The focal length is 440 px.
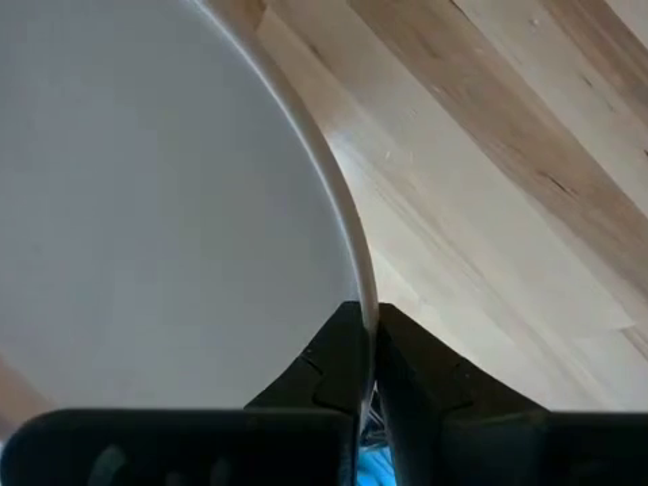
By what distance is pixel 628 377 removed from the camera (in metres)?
0.273

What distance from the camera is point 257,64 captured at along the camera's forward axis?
0.087m

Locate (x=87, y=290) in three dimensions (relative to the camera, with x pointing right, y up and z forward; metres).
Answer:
(-0.083, -0.017, 0.155)

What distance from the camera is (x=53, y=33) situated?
0.362 ft

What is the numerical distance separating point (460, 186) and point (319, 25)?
131 mm

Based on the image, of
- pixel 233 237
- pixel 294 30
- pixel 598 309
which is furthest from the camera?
pixel 294 30

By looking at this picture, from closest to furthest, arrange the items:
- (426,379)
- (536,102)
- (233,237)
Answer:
1. (426,379)
2. (233,237)
3. (536,102)

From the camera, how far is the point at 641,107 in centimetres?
18.6

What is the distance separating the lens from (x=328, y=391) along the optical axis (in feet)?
0.208

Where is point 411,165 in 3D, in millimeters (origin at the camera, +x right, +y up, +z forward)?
(58, 50, 287)

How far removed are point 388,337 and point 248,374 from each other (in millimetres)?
68

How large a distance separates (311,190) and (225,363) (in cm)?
7.0

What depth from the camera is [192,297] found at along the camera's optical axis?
13.7 cm

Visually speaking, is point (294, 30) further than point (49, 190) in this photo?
Yes

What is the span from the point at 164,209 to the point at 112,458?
0.100 metres

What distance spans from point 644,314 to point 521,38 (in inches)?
6.58

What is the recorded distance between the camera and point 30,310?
0.167 meters

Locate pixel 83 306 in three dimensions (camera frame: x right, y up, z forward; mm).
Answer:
(-87, -23, 159)

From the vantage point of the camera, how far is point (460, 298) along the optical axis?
1.090 ft

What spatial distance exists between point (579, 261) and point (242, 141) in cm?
22.4

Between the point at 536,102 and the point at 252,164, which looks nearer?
the point at 252,164

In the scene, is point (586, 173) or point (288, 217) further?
point (586, 173)

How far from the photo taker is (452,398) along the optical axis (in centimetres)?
6.1
